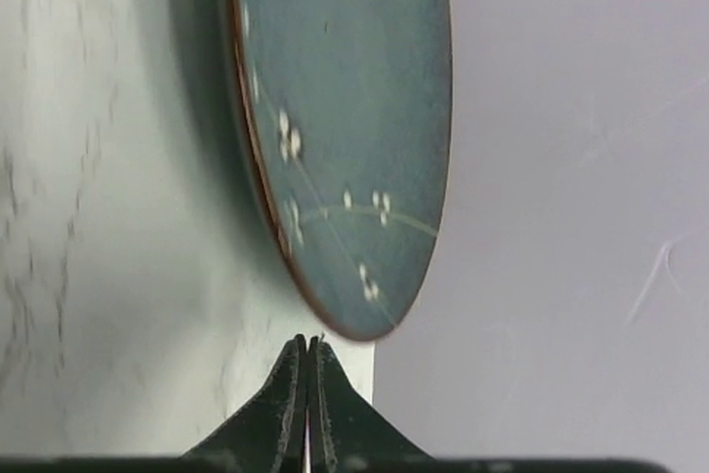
Operator: left/right distance from the fingertips to the teal-grey plate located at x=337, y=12
Robot: Right by 1.3 cm
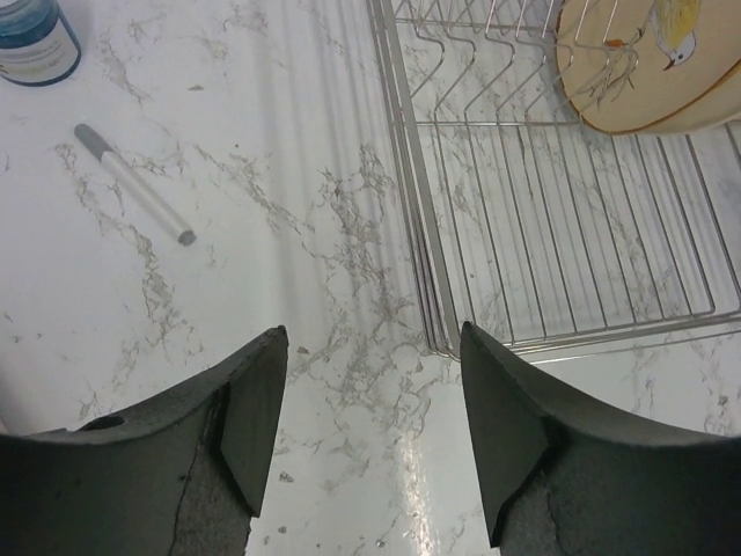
Operator: left/right distance from the fingertips to the bird located at x=673, y=17
Robot: Right by 23.8 cm
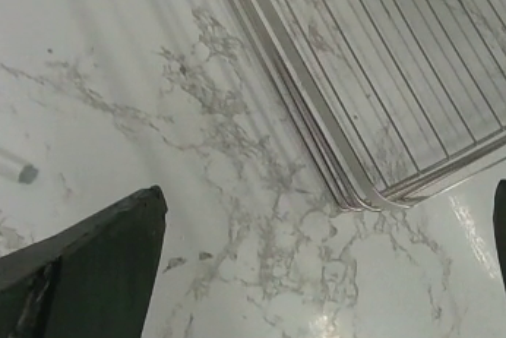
Operator: left/right distance from the fingertips to the rack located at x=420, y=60
Robot: Right by 7.7 cm
